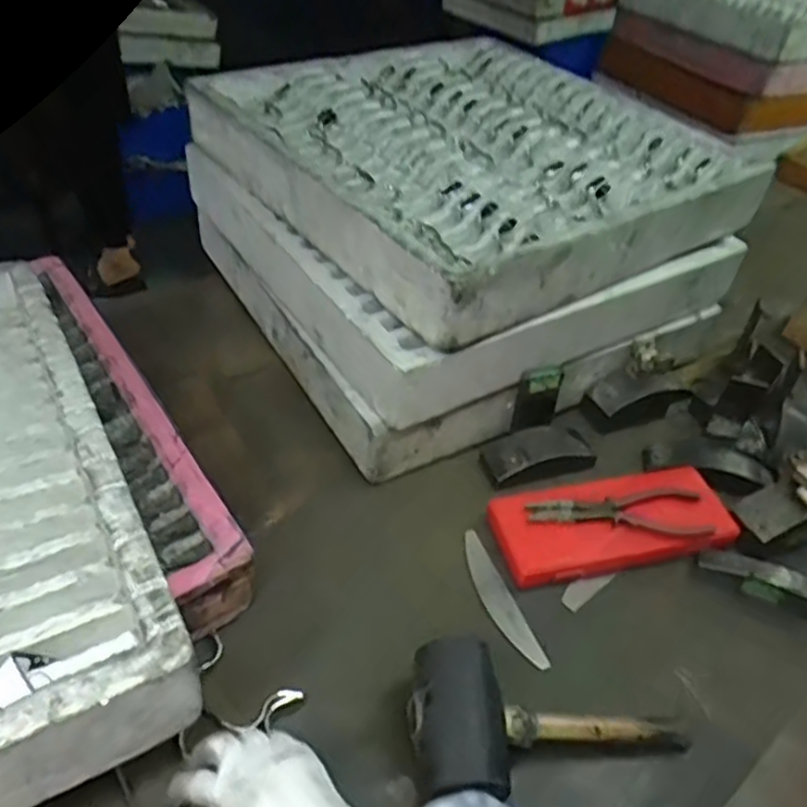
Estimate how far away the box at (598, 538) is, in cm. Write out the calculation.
Endpoints: (497, 544), (724, 504)
True size ~ 24.2 cm
Size in the image = sqrt((724 - 497)**2 + (544 - 504)**2) = 230 px
Focal length ~ 700 px
Depth = focal length * true size / size in the image = 700 * 24.2 / 230 = 73.7 cm
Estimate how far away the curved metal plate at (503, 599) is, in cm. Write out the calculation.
Endpoints: (464, 533), (543, 670)
True size ~ 15.4 cm
Size in the image = sqrt((543 - 464)**2 + (670 - 533)**2) = 158 px
Depth = focal length * true size / size in the image = 700 * 15.4 / 158 = 68.2 cm
